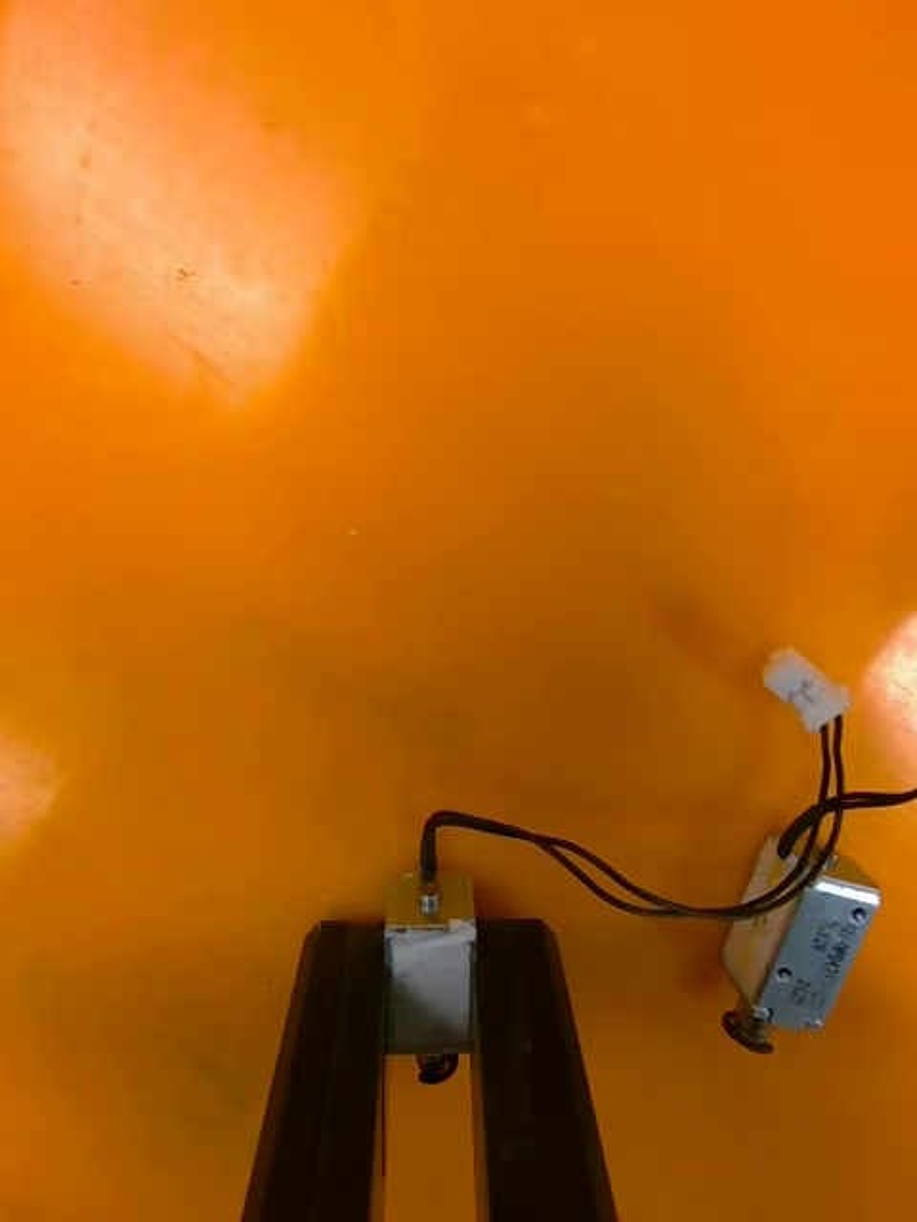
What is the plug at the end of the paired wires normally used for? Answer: It is normally used to join wires to a matching socket so that an electrical connection can be made.
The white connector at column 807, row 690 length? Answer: 10 millimetres
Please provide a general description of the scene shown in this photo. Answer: A dark two-fingered gripper holds a small metal component with black wires above a glossy surface. A similar metal component lies to the right, near a small plug attached to a pair of wires. Bright reflections appear on parts of the otherwise empty surface.
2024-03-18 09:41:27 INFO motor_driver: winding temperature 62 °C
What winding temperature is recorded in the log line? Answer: The recorded winding temperature is 62 °C.
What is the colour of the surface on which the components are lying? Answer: The surface is orange.
